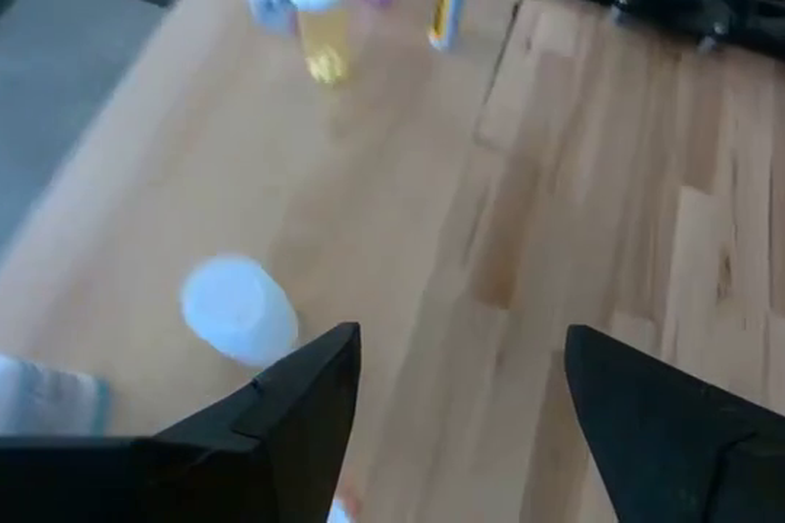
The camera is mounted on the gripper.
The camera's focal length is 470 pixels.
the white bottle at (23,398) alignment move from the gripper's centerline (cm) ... 14.5 to the left / 3.9 down
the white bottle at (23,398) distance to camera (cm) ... 15.5
